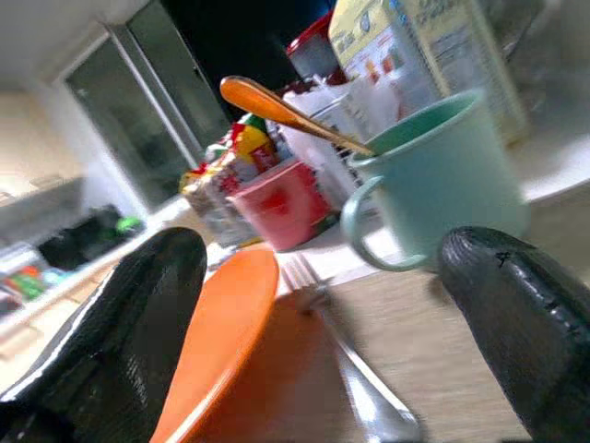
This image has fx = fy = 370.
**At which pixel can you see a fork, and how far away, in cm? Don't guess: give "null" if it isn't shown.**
(355,378), 17.0 cm

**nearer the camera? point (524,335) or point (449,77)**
Point (524,335) is nearer.

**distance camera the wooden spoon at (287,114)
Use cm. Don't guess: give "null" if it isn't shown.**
The depth is 16.2 cm.

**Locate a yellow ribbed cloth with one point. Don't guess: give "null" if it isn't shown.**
null

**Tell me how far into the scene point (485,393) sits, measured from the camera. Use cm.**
Point (485,393) sits about 13.1 cm away.

